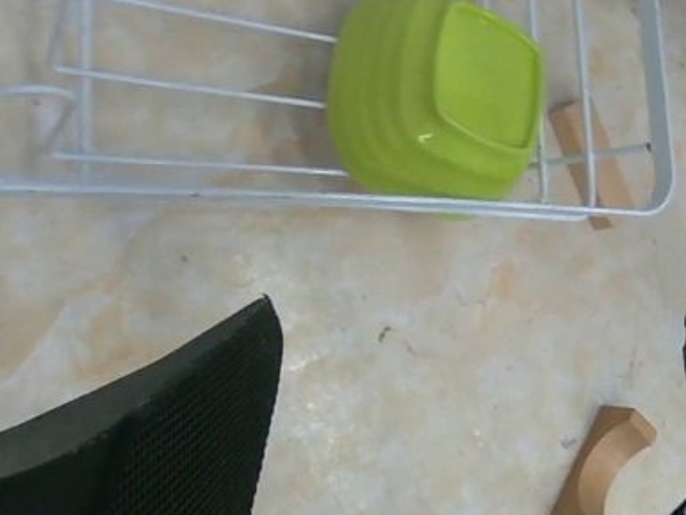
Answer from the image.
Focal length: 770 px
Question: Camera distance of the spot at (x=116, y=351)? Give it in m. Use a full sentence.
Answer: Looking through the camera, the spot at (x=116, y=351) is about 0.315 m away.

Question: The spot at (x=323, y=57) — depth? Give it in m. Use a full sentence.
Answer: The picture puts the spot at (x=323, y=57) at a depth of 0.367 m.

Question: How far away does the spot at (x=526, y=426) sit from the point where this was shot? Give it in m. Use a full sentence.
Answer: The spot at (x=526, y=426) lies at roughly 0.404 m from the camera.

